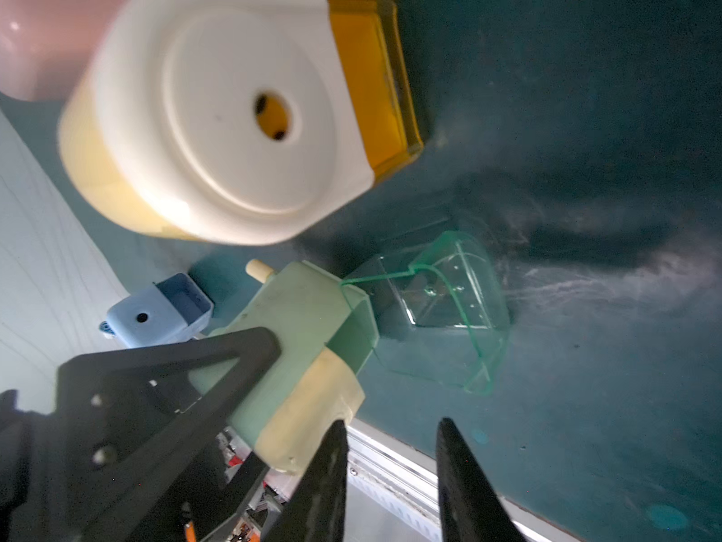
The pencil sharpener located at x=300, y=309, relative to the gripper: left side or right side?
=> left
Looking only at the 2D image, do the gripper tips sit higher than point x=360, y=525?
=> yes
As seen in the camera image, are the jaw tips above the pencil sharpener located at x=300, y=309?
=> no
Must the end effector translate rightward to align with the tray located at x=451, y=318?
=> yes
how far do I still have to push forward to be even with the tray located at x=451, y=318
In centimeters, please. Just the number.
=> 6.2
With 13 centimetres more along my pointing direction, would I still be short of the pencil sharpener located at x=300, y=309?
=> no
